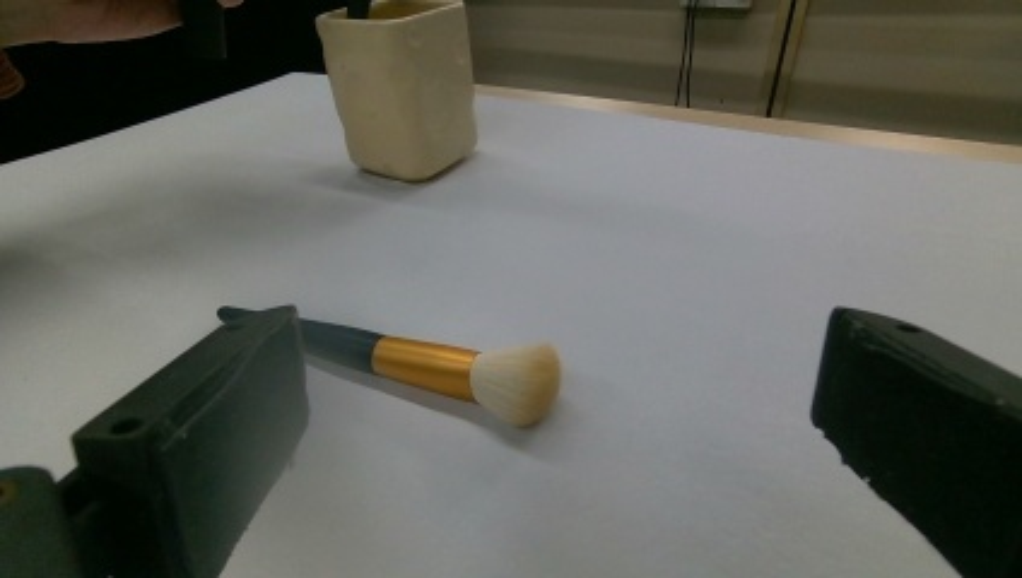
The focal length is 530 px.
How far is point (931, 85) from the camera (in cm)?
117.2
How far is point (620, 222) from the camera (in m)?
0.313
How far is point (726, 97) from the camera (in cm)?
139.3
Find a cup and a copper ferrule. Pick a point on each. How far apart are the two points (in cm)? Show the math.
Cup: pixel (396, 54), depth: about 31.9 cm
Copper ferrule: pixel (423, 364), depth: about 20.5 cm
Difference across the image: about 17.7 cm
Depth difference = 31.9 - 20.5 = 11.4 cm
Distance = sqrt(difference across the image^2 + depth difference^2) = sqrt(17.7^2 + 11.4^2) = 21.1 cm
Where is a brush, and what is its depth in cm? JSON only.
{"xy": [504, 379], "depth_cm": 18.5}
